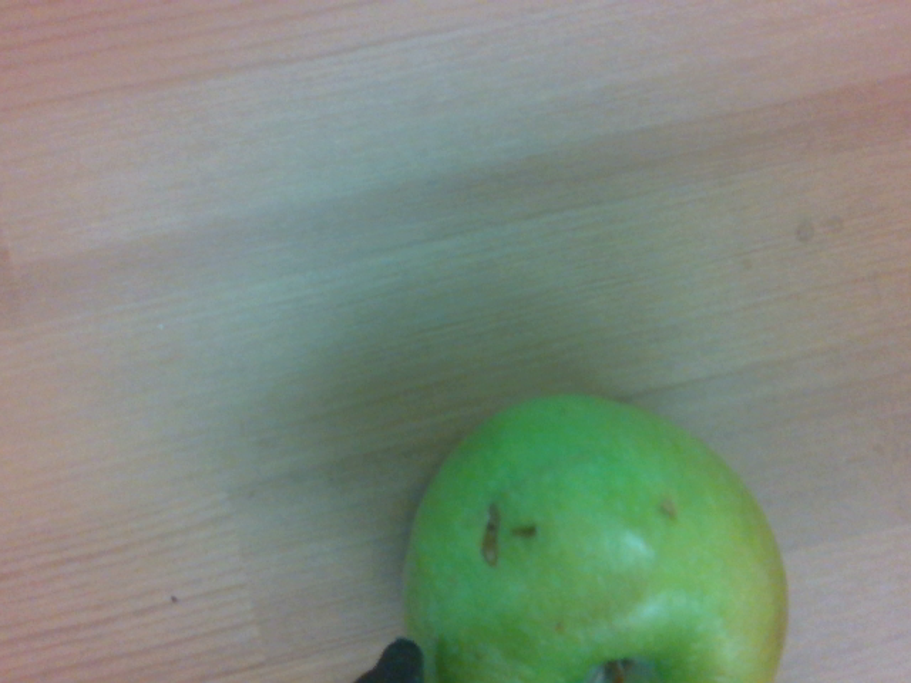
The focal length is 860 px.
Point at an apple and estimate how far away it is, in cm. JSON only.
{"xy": [587, 547], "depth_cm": 12.4}
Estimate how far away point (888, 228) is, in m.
0.174
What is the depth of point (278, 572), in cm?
17.1
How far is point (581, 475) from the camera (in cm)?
12.9
